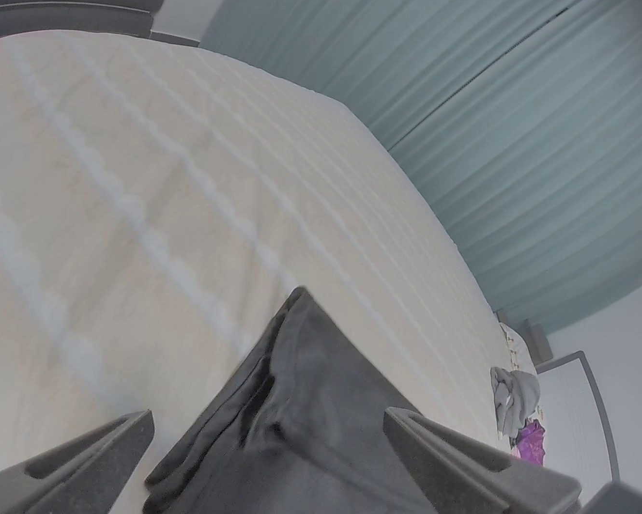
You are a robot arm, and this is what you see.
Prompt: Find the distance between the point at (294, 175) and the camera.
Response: 13.0 inches

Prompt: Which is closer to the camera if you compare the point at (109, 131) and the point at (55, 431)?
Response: the point at (55, 431)

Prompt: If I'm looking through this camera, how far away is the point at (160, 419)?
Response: 3.6 inches

